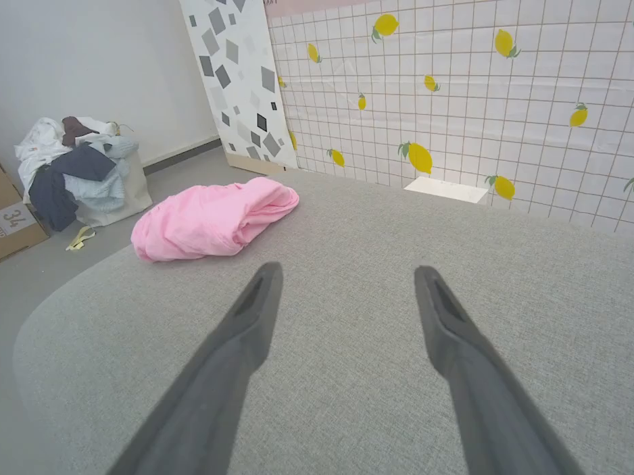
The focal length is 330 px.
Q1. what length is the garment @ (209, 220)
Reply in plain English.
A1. The length of the garment @ (209, 220) is about 20.5 cm.

